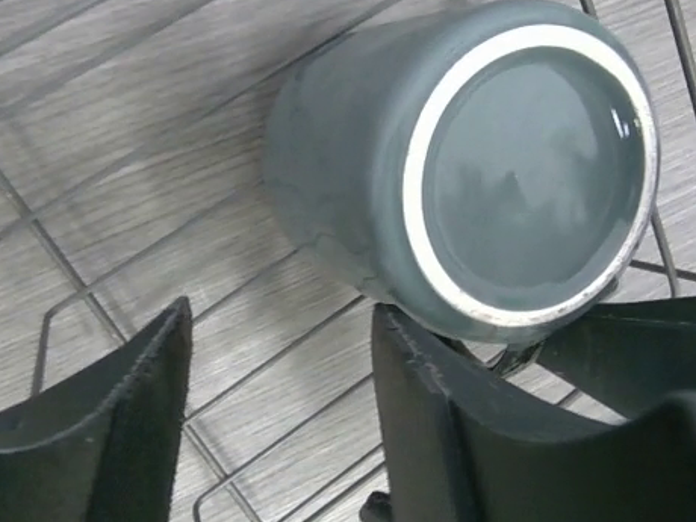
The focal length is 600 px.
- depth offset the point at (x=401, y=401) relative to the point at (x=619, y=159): -1.5 in
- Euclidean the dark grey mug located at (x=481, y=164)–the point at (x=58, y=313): 6.3 in
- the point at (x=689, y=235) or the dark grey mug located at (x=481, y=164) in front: The dark grey mug located at (x=481, y=164)
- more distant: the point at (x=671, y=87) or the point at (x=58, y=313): The point at (x=671, y=87)
